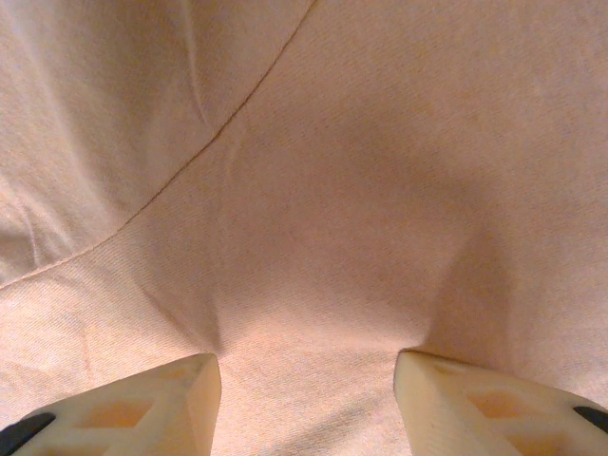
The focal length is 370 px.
Q1. Which is closer to the camera if you compare point [275, 95] and point [9, 345]?
A1. point [275, 95]

Q2. Which is closer to the camera if you compare point [478, 426] and point [44, 161]?
A2. point [478, 426]

Q3. Can you tell if point [245, 70] is more than 160 millimetres away from the camera?
A3. no

Q4. For this image, is point [38, 159] less than 50 millimetres away from the camera?
A4. no

Q5. Point [101, 40] — depth?
A5. about 76 millimetres

Q6. Could you tell me how far apart point [38, 159] and point [245, 70] really are?
A6. about 58 millimetres

